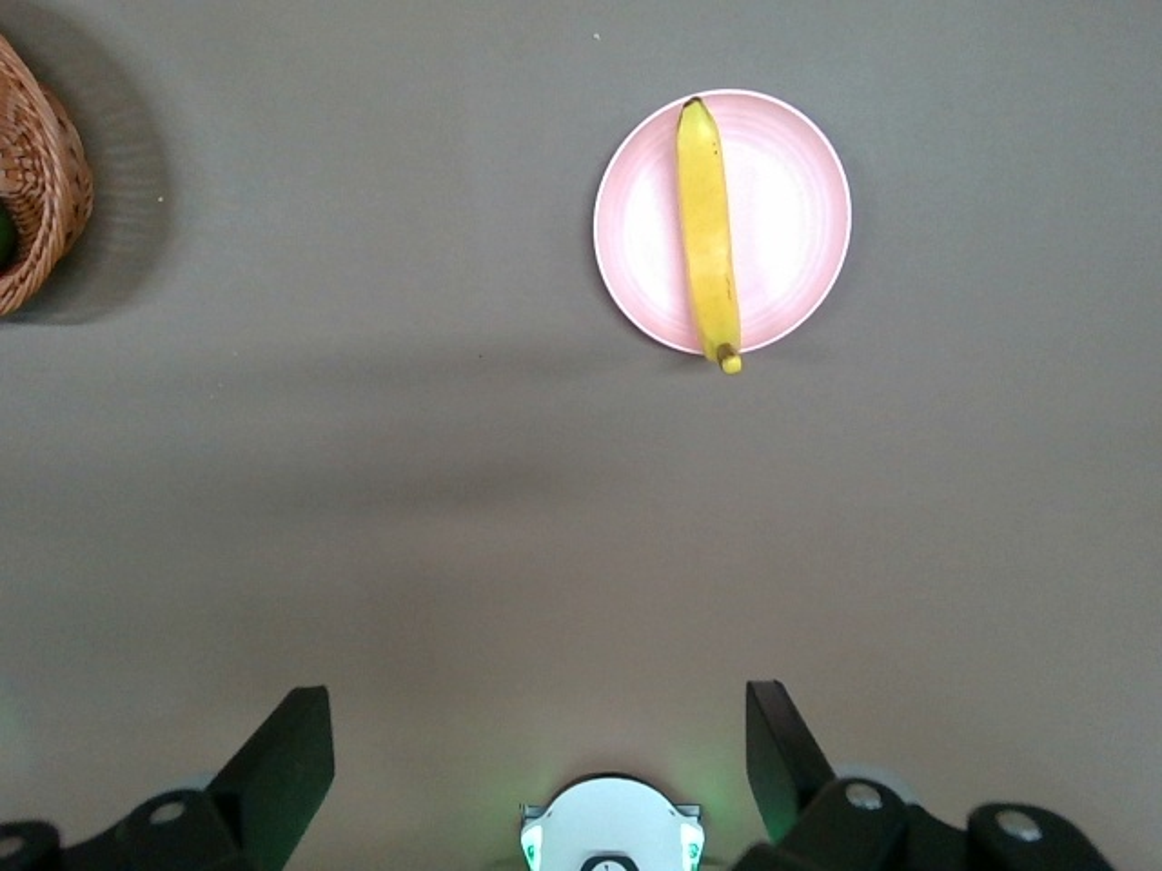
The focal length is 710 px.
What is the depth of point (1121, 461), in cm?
60.2
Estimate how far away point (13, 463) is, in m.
0.639
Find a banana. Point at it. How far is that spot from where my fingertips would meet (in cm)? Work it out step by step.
Where the fingertips would meet: pixel (539, 694), depth ≈ 16.4 cm
Banana: pixel (699, 144), depth ≈ 50.7 cm
Ahead = object depth - fingertip depth = 50.7 - 16.4 = 34.3 cm
Right of the fingertips ≈ 9.4 cm
Down from the fingertips ≈ -27.3 cm
Distance = √(ahead² + right² + down²) = √(34.3² + 9.4² + (-27.3)²) = 44.8 cm
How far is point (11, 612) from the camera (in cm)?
68.2
